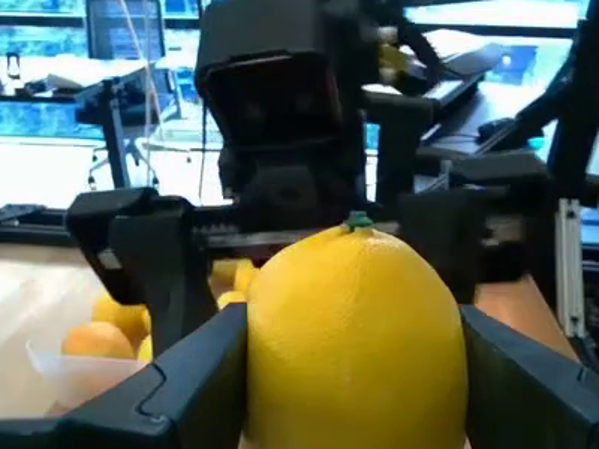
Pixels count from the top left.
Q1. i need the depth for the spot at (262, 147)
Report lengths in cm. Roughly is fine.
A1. 19

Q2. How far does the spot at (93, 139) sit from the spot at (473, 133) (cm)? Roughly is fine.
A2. 334

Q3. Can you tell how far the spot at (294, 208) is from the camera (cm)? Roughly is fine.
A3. 19

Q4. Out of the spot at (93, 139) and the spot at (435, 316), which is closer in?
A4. spot at (435, 316)

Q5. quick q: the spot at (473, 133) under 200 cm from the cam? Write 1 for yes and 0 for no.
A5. 1

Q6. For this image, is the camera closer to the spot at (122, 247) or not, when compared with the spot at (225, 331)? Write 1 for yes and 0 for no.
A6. 0

